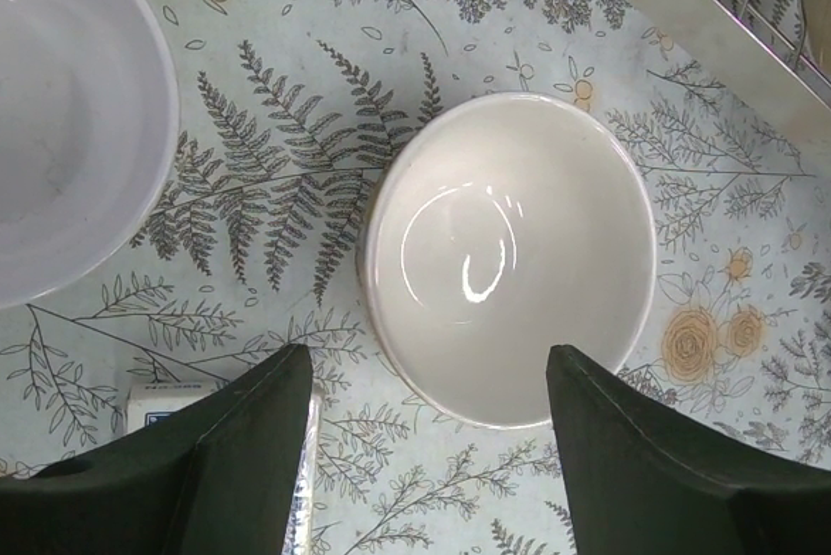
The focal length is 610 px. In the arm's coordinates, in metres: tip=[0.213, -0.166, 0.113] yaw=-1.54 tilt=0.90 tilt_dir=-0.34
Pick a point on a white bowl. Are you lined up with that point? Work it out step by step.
White bowl: pixel (10, 102)
Going straight down, the gripper lands at: (374, 326)
Gap right in the image ≈ -0.102 m
Gap up in the image ≈ 0.068 m
Image right, in the arm's axes = (cos(yaw), sin(yaw)) = (cos(-1.54), sin(-1.54)) = (0.031, -1.000)
Image up, in the arm's axes = (-sin(yaw), cos(yaw)) = (1.000, 0.031)
Move = gap right × image right + gap up × image up = -0.102 × (0.031, -1.000) + 0.068 × (1.000, 0.031) = (0.065, 0.104) m
Goal = tip + move = (0.213, -0.166) + (0.065, 0.104) = (0.278, -0.062) m
Distance to move = √(0.065² + 0.104²) = 0.123 m
Lined up (within 0.02 m)? 0.123 ≥ 0.02, so no
